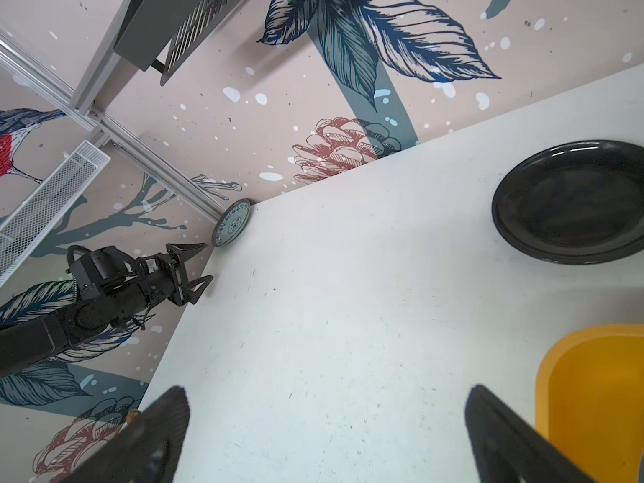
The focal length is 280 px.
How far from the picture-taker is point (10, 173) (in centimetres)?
57.3

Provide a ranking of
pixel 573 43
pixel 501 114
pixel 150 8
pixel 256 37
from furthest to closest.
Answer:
pixel 256 37, pixel 501 114, pixel 573 43, pixel 150 8

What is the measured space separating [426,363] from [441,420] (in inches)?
2.06

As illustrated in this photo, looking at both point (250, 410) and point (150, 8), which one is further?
point (250, 410)

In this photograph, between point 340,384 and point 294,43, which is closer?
point 340,384

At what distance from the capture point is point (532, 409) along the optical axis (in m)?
0.242

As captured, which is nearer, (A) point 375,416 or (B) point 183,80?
(A) point 375,416

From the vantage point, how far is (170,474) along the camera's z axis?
8.6cm

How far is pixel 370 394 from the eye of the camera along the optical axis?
0.335m

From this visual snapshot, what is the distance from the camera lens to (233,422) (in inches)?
17.29

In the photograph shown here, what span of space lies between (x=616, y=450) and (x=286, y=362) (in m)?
0.360

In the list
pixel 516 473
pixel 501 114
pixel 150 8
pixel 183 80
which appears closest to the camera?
pixel 516 473

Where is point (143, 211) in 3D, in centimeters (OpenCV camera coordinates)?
(-46.9, -7.3, 74.8)

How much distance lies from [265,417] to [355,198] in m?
0.371

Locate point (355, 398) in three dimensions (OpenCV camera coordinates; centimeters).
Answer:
(4.1, 17.9, 34.4)

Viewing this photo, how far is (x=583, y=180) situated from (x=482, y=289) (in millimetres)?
158

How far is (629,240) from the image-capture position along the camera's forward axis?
9.77 inches

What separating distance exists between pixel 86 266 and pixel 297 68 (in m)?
0.478

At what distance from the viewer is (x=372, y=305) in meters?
0.396

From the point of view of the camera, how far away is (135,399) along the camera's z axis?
68.4 centimetres

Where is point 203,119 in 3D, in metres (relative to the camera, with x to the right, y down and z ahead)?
(-0.263, -0.254, 0.629)

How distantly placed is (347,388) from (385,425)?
0.204 ft

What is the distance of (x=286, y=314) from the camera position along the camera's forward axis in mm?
492
